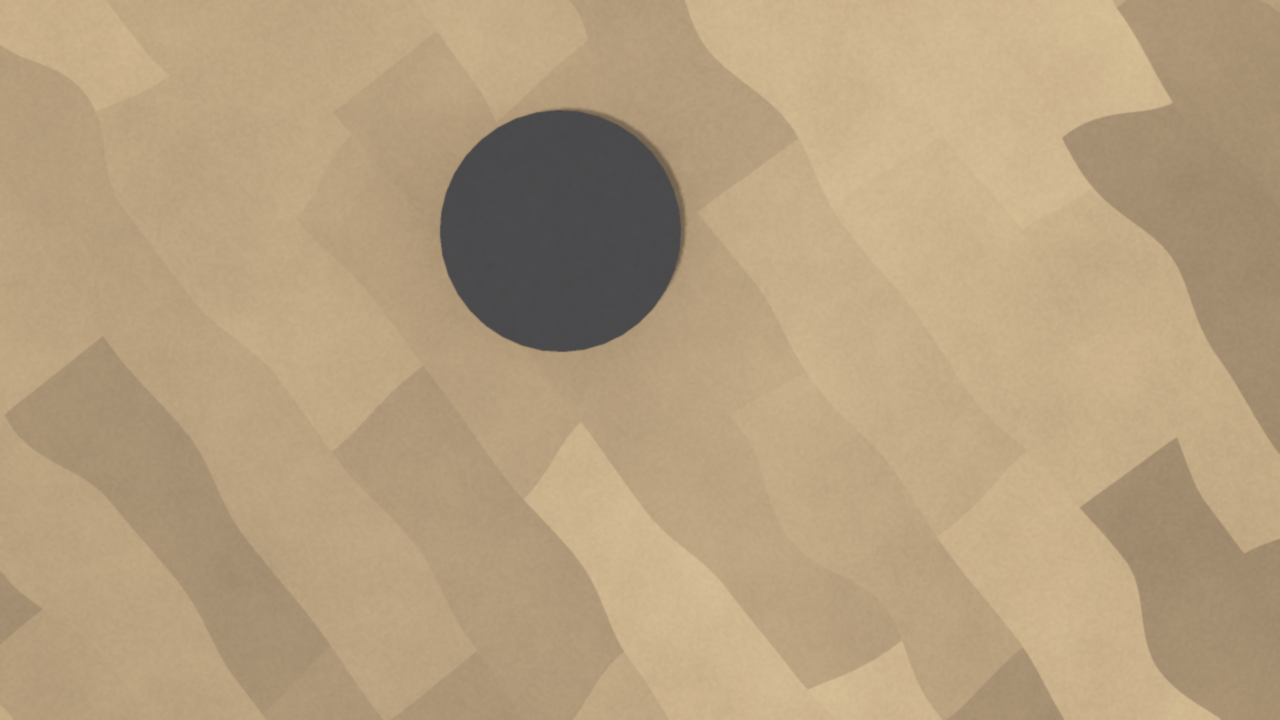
Give me the range from the camera to the cap at (560, 231). [centimeters] Use a full sentence.
The range from the camera to the cap at (560, 231) is 29 cm.
depth of the surface at (541, 278)
[centimeters] Use a full sentence.
The camera sees the surface at (541, 278) at a depth of 29 cm.
Estimate the camera's range to the surface at (25, 104). [centimeters] Use a full sentence.
The camera's distance to the surface at (25, 104) comes out to 30 cm.
